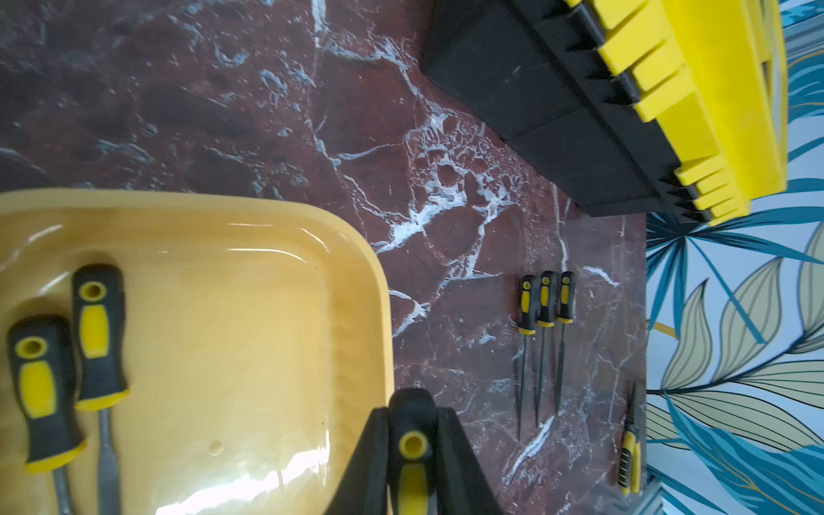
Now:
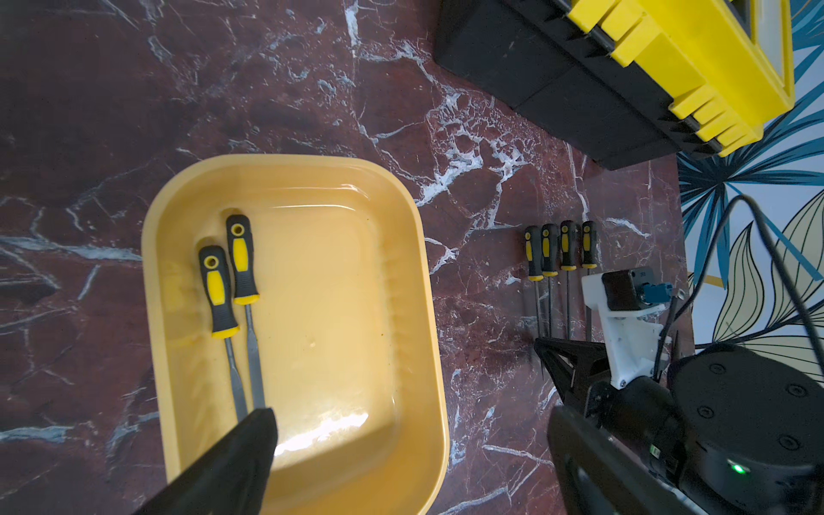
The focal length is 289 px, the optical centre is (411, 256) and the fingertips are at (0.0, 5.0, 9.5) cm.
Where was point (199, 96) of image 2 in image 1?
[45, 63]
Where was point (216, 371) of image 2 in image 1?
out of view
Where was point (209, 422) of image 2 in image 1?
out of view
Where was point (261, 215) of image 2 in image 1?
[147, 261]
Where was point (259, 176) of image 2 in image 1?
[145, 215]
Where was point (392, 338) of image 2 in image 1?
[335, 428]
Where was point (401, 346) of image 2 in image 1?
[345, 440]
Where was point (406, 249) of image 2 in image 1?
[363, 319]
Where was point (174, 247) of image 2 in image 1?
out of view
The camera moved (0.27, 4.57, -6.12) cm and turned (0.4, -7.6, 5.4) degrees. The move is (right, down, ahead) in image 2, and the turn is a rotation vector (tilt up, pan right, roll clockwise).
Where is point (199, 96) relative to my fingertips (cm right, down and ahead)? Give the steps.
Match in image 1: (45, 63)
Lens distortion: small
Corrected for the turn = (45, 63) rotated by (-0.4, 7.6, -5.4) degrees = (119, 121)
Disparity in x = 119 - 199 = -80 px
Pixels from centre = 119 - 411 = -292 px
Depth = (focal length · move right - pixels from centre · move ahead) / disparity = (289 · 0.27 - (-292) · (-6.12)) / (-80) = (78.03 - 1787.04) / (-80) = -1709.01 / (-80) = 21.4 cm
Right of the camera ≈ -15.8 cm
Down from the camera ≈ -11.1 cm
From the fingertips = (right, down, depth) - fingertips = (-15.8, -11.1, 21.4) - (0.0, 5.0, 9.5) = (-15.8, -16.1, 11.9) cm
If I closed now, would that point be between the fingertips? no
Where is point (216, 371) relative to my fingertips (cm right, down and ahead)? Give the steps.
Match in image 1: out of view, so can't triangulate
Depth ≈ 20.4 cm
Right of the camera ≈ -13.8 cm
Down from the camera ≈ 7.7 cm
From the fingertips = (right, down, depth) - fingertips = (-13.8, 7.7, 20.4) - (0.0, 5.0, 9.5) = (-13.8, 2.7, 10.9) cm
If I closed now, would that point be between the fingertips? no
